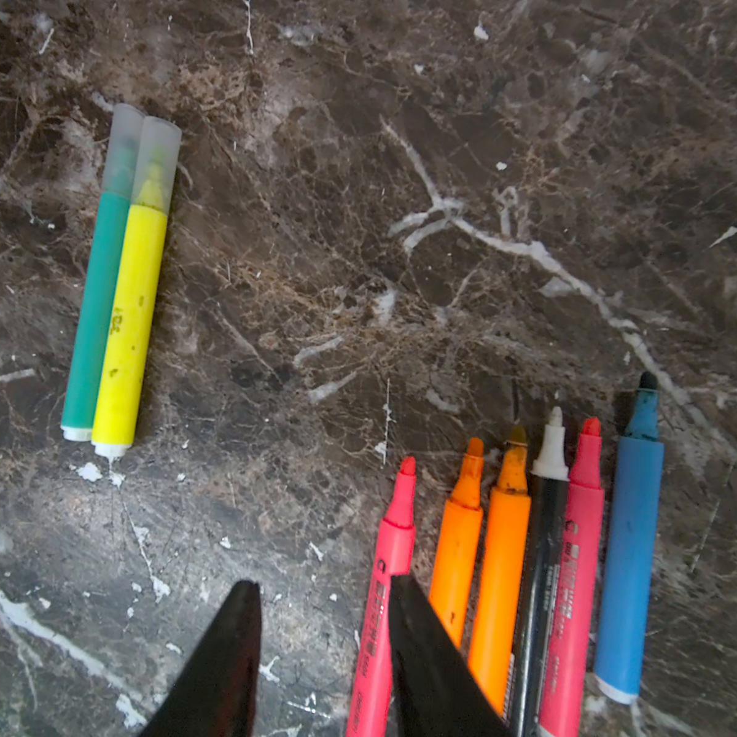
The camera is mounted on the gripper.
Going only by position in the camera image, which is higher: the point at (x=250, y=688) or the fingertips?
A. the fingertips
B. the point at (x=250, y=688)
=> A.
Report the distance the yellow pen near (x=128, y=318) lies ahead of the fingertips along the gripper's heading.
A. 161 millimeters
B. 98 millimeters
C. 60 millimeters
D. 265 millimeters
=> B.
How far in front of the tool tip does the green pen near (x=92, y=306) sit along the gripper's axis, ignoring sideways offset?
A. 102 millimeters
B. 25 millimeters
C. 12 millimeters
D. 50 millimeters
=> A.
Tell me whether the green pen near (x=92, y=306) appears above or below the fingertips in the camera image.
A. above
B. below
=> A.
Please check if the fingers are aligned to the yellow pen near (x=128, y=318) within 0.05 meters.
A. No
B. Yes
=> A.
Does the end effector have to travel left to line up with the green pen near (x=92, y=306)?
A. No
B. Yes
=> B.
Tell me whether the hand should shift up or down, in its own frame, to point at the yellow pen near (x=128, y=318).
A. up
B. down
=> A.
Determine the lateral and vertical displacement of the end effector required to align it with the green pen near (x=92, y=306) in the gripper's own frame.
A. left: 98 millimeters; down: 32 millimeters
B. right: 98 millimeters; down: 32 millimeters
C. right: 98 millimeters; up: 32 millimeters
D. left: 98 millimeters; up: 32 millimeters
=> D.
